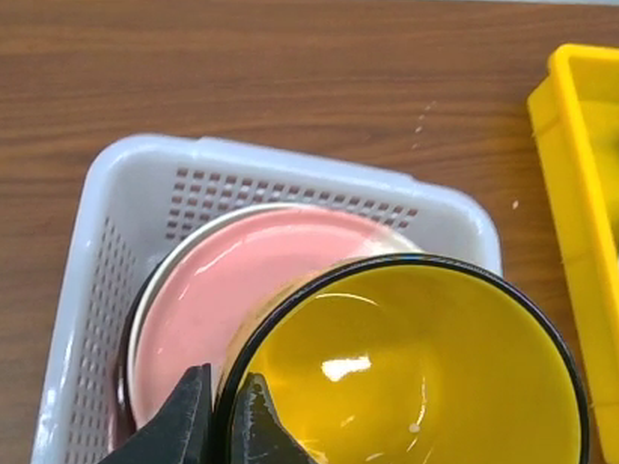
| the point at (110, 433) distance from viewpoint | 34.3 centimetres |
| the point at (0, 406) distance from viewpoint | 36.3 centimetres |
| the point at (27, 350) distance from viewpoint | 38.1 centimetres |
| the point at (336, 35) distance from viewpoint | 55.9 centimetres |
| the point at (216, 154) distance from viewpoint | 36.0 centimetres |
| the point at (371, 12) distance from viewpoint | 58.1 centimetres |
